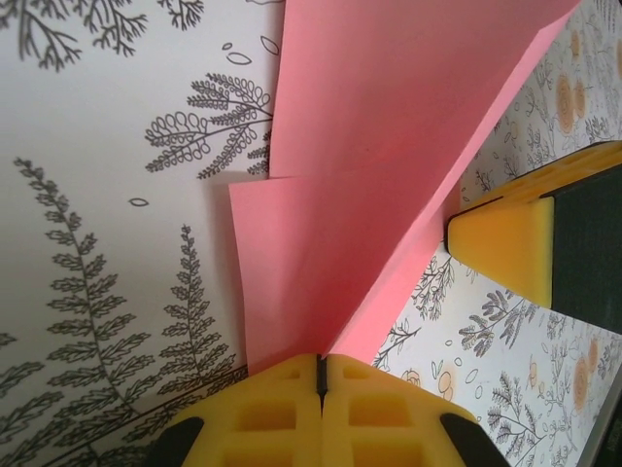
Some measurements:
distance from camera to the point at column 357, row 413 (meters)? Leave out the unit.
0.071
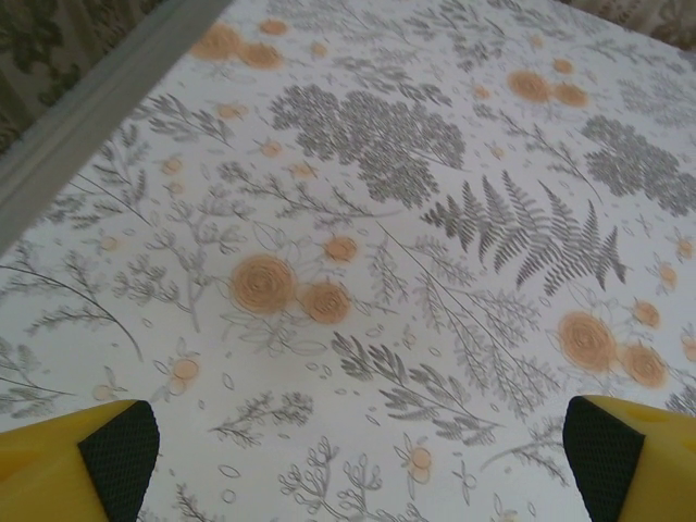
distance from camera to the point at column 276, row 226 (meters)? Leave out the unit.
0.283
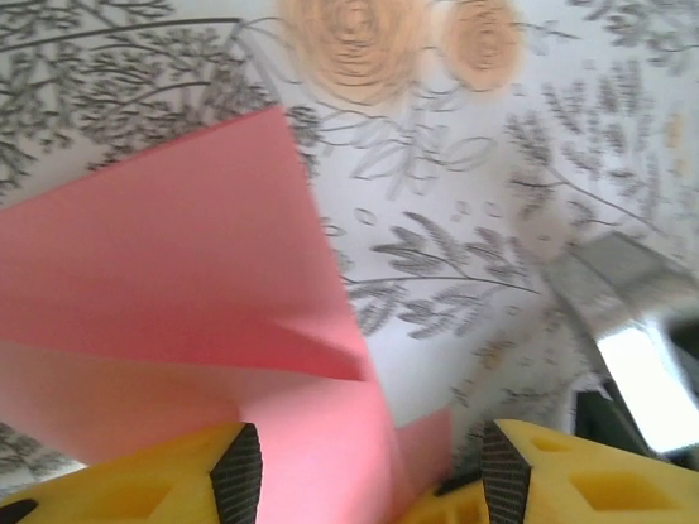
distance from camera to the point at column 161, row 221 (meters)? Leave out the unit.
0.097
